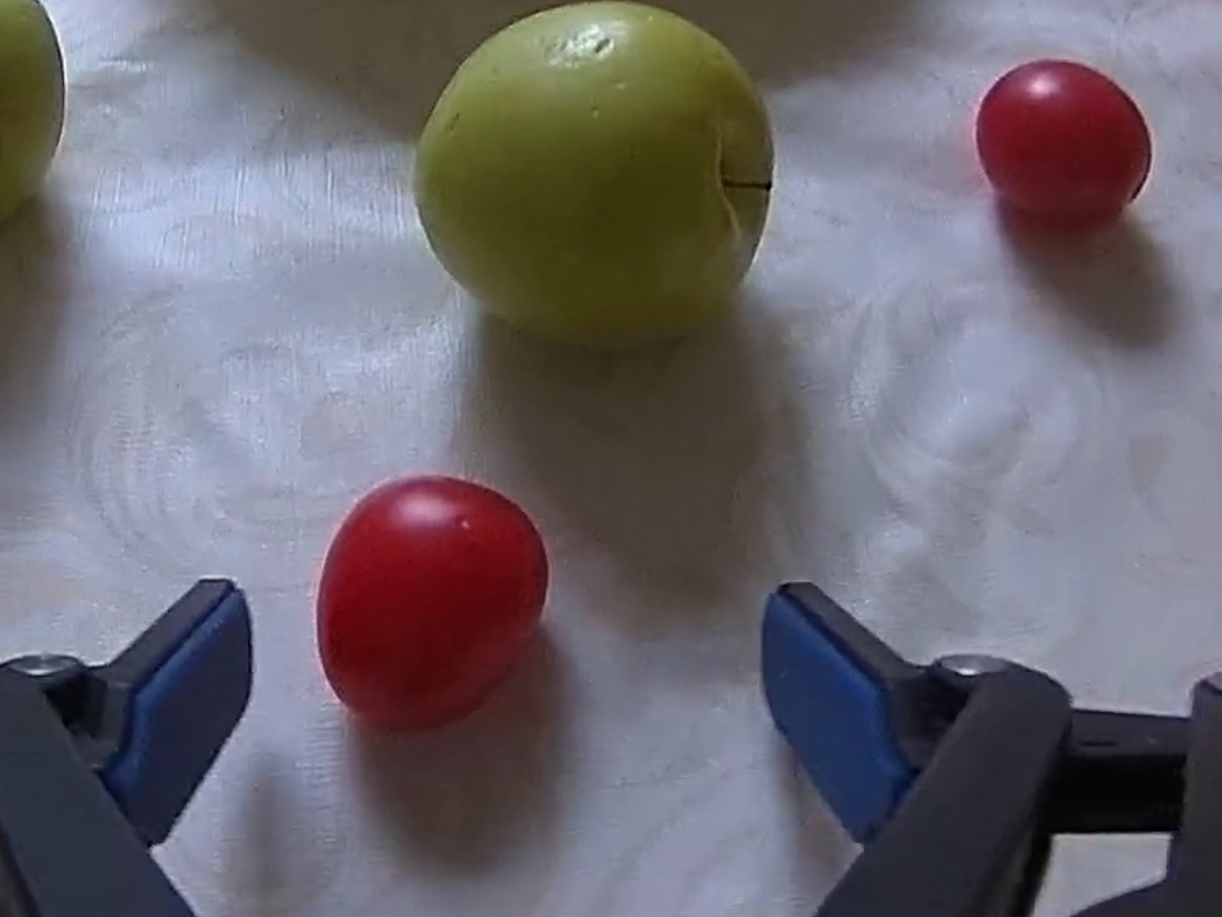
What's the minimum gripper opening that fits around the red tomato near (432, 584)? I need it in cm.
2.9
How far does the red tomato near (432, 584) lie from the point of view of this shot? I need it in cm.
14.9
